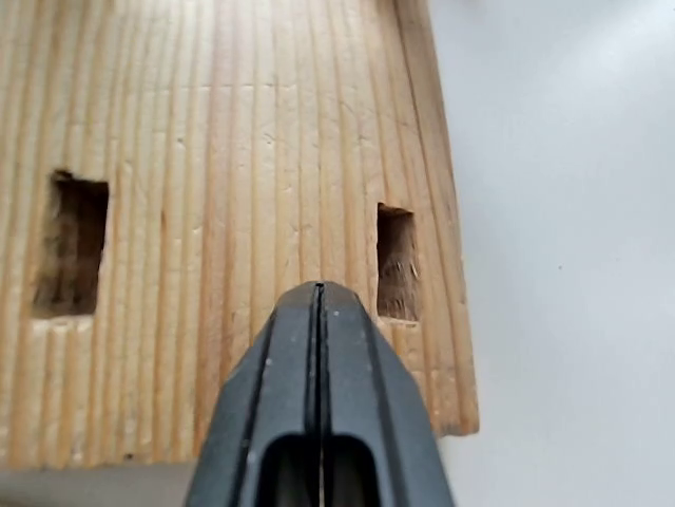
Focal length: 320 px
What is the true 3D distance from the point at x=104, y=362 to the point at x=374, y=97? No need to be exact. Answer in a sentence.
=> Going straight from the point at x=104, y=362 to the point at x=374, y=97 covers 127 millimeters.
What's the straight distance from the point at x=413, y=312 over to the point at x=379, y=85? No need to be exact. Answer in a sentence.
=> The straight-line distance between the point at x=413, y=312 and the point at x=379, y=85 is 88 millimeters.
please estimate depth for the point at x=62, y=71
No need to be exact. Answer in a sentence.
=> The point at x=62, y=71 has a depth from the camera of 106 millimeters.
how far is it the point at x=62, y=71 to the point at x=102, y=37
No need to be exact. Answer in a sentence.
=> Between the point at x=62, y=71 and the point at x=102, y=37, the distance is 19 millimeters.
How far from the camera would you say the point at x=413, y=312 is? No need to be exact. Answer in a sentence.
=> Looking through the camera, the point at x=413, y=312 is about 110 millimeters away.
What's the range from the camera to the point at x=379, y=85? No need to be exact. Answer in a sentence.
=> The photo places the point at x=379, y=85 at a depth of 124 millimeters.
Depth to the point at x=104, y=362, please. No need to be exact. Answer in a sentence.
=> Seen from the camera, the point at x=104, y=362 lies at a depth of 90 millimeters.
